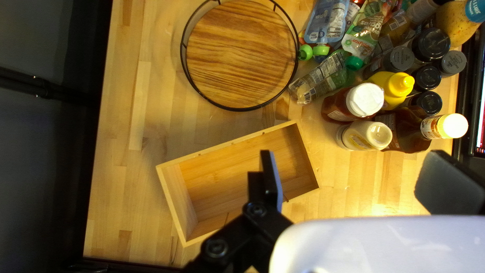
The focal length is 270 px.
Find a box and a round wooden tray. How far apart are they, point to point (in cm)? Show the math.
Box: pixel (204, 176), depth ~ 56.2 cm
Round wooden tray: pixel (241, 45), depth ~ 55.2 cm
Difference in the image plane ~ 28.6 cm
Depth difference = 56.2 - 55.2 = 1.0 cm
Straight-line distance = sqrt(difference in the image plane**2 + depth difference**2) = sqrt(28.6**2 + 1.0**2) = 28.6 cm
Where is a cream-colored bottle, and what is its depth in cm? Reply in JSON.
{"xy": [366, 136], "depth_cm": 43.6}
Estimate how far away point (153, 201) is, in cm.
57.5
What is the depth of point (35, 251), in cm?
62.9
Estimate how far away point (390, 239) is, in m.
0.07
